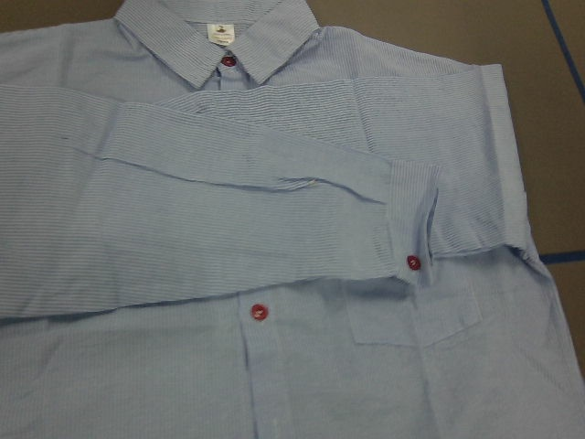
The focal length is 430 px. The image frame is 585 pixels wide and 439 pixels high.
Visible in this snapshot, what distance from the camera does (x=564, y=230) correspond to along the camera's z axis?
42.0 centimetres

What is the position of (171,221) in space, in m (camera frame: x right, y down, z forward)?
(-0.095, 0.000, 0.334)

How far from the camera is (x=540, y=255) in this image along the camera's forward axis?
40.2 cm

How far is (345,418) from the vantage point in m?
0.320

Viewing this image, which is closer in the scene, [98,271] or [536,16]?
[98,271]

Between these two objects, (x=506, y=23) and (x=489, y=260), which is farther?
(x=506, y=23)

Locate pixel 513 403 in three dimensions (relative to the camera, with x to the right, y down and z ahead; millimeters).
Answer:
(179, 148, 345)

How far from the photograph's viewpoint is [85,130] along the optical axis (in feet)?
1.153

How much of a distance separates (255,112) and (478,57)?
0.279 meters

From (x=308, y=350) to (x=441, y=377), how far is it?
111 millimetres

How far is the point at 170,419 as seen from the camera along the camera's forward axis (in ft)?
0.963

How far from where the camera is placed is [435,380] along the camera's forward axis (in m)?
0.342

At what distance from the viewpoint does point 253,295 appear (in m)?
0.335

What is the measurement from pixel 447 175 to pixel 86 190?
1.054ft

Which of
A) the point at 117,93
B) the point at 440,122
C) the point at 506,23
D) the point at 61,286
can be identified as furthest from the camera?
the point at 506,23

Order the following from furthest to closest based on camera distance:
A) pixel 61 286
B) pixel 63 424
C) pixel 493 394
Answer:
pixel 493 394 > pixel 61 286 > pixel 63 424

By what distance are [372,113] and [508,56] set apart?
20.8 centimetres

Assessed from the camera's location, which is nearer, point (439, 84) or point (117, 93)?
point (117, 93)

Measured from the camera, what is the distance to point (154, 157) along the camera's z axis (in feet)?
1.161

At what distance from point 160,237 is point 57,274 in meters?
0.075

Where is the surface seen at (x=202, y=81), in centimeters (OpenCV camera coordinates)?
(-8.6, -13.4, 40.5)

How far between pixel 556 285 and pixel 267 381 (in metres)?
0.280

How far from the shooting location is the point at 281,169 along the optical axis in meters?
0.366
